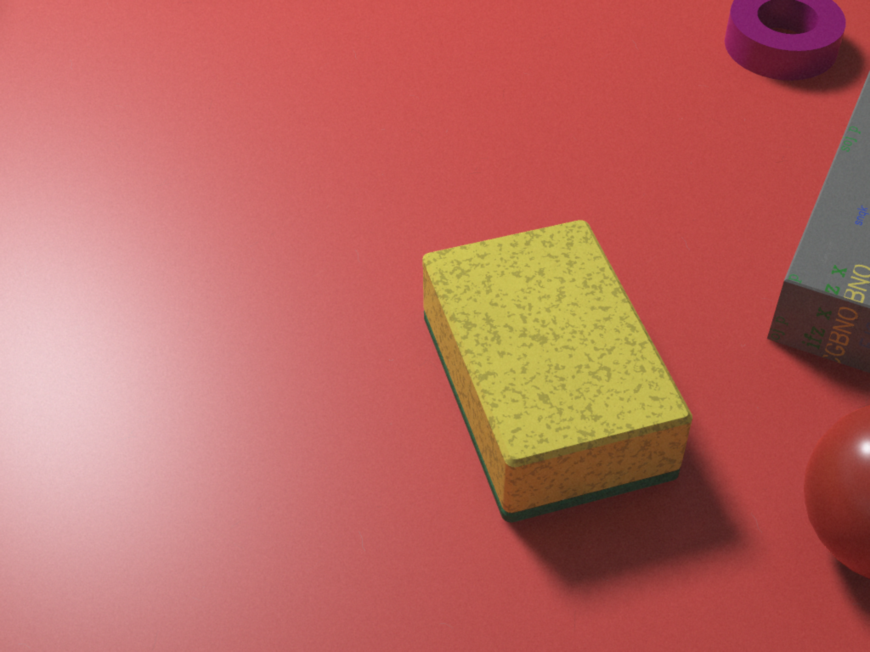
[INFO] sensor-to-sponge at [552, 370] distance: 0.49 m
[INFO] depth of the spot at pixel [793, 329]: 0.54 m
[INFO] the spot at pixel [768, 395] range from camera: 0.53 m
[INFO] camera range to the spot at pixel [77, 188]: 0.62 m
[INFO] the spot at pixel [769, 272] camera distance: 0.58 m
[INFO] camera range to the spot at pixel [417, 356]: 0.55 m
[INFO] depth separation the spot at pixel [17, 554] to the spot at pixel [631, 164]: 0.14 m
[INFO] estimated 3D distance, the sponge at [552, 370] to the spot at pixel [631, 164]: 0.18 m
